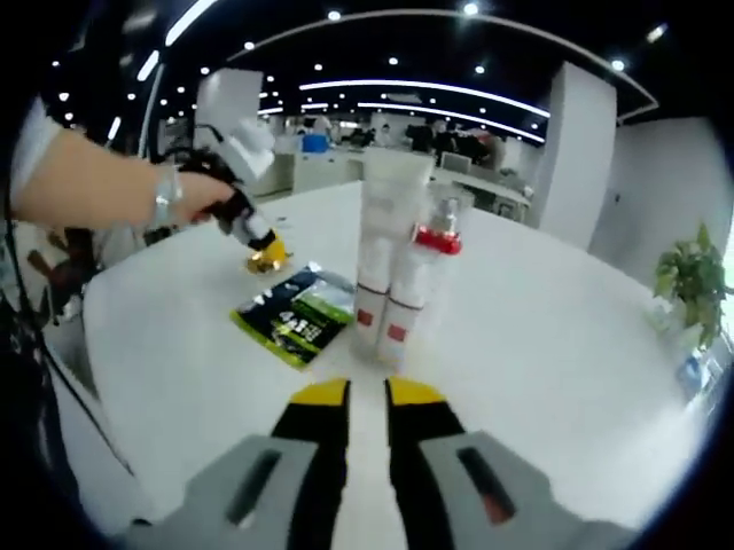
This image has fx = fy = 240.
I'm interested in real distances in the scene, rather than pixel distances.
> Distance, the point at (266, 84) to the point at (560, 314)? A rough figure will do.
602 centimeters
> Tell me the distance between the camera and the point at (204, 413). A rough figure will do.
14 centimeters
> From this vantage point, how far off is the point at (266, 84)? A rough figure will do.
370 centimeters
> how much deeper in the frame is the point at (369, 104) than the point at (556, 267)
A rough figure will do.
367 centimeters
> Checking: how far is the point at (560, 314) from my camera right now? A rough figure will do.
32 centimeters
